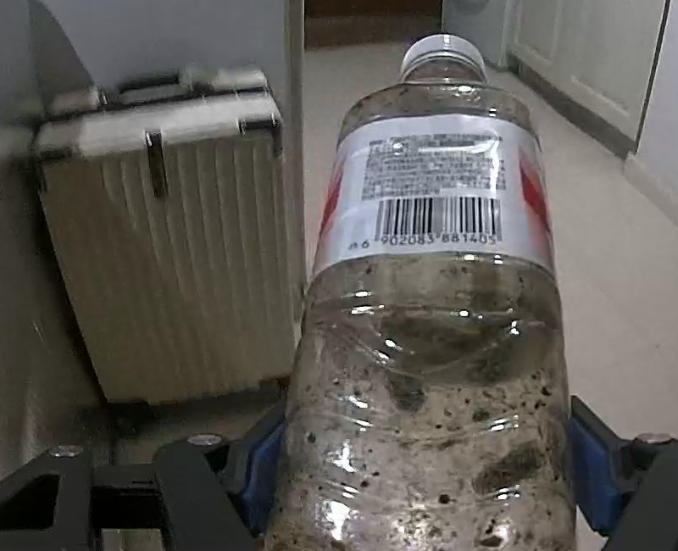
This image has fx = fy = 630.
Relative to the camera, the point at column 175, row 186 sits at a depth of 78.5 cm.
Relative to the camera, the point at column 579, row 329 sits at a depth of 121.0 cm.
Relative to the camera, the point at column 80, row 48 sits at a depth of 84.8 cm.
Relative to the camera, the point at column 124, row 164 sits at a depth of 74.9 cm.
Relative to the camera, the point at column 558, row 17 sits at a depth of 191.5 cm.
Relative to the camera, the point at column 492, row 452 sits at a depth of 10.1 cm.
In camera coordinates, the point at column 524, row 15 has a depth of 211.4 cm.
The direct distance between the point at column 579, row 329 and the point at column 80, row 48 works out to 104.6 cm.
